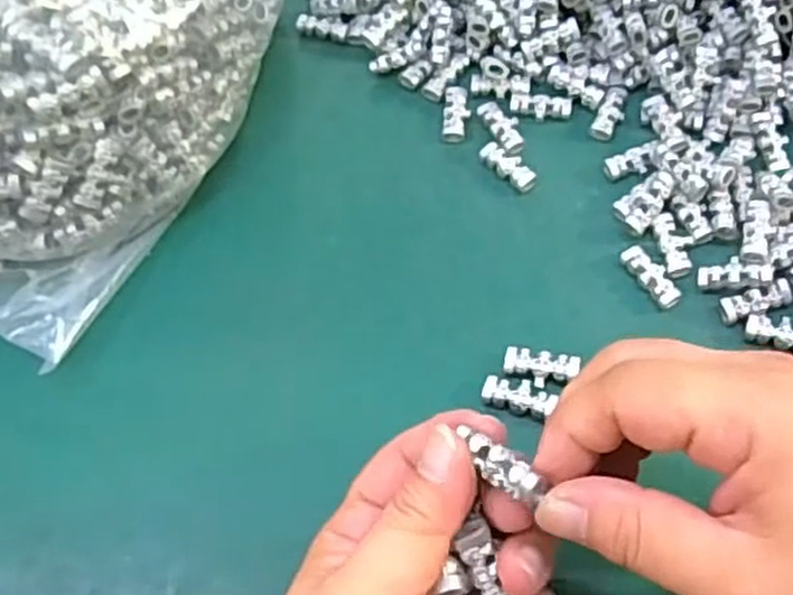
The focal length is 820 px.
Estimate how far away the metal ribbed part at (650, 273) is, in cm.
34.7
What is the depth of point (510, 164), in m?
0.381
